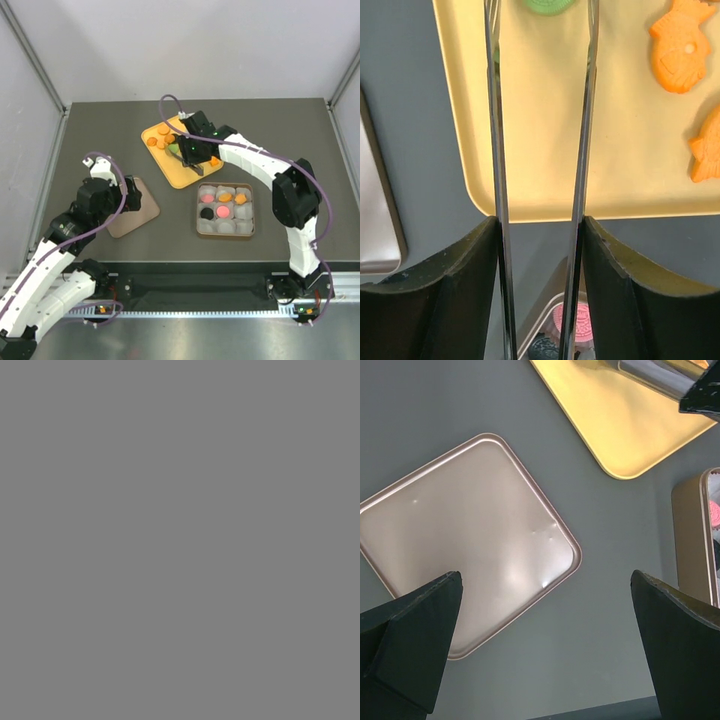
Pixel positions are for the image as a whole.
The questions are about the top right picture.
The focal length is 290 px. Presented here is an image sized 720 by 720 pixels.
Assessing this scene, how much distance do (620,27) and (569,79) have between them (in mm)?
48

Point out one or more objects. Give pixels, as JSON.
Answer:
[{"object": "green cookie", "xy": [547, 4]}]

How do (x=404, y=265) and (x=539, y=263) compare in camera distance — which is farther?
(x=404, y=265)

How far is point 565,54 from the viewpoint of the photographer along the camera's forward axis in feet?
0.689

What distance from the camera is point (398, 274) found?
79 millimetres

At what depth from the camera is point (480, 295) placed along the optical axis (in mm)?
100

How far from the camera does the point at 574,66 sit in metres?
0.211

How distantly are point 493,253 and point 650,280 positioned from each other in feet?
0.231

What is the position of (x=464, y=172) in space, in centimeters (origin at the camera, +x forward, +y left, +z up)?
(23.8, 6.0, 0.6)

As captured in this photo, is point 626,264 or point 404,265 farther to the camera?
point 404,265

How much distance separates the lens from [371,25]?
0.765ft

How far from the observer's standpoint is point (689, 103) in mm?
202

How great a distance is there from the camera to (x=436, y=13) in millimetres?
210

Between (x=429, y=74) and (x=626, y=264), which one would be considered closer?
(x=626, y=264)

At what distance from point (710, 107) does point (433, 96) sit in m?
0.209

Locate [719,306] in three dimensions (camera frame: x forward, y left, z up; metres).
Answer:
(0.037, -0.024, -0.017)

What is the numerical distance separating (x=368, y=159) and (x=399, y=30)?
0.112m

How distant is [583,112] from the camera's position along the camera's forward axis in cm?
21.8
